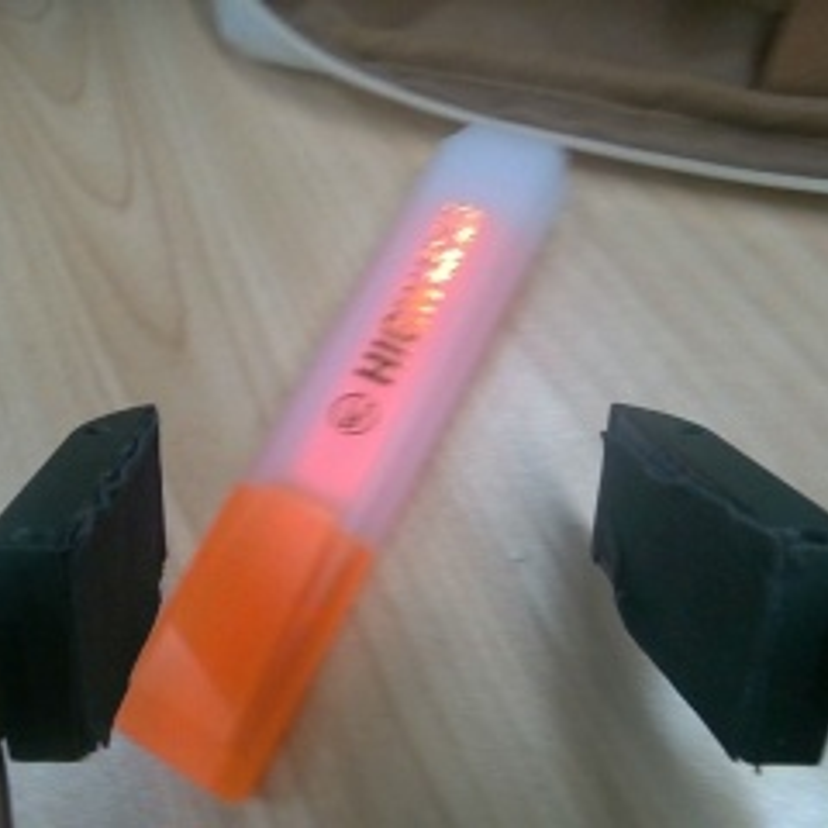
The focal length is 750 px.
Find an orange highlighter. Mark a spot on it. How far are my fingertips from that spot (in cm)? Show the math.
Where the fingertips would meet: pixel (375, 457), depth ≈ 11.2 cm
Orange highlighter: pixel (346, 467), depth ≈ 11.4 cm
Forward = object depth - fingertip depth = 11.4 - 11.2 = 0.2 cm
Right of the fingertips ≈ -0.4 cm
Down from the fingertips ≈ 0.2 cm
Distance = √(forward² + right² + down²) = √(0.2² + (-0.4)² + 0.2²) = 0.5 cm
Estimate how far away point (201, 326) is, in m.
0.146
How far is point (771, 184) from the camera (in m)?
0.134
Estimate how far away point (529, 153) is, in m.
0.137
